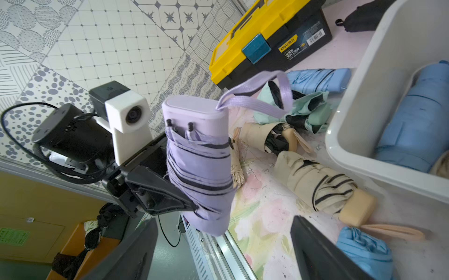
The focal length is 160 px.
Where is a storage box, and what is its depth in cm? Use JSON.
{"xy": [281, 30], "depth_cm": 41.1}
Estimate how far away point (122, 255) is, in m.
0.065
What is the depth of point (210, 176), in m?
0.132
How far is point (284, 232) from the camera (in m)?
0.299
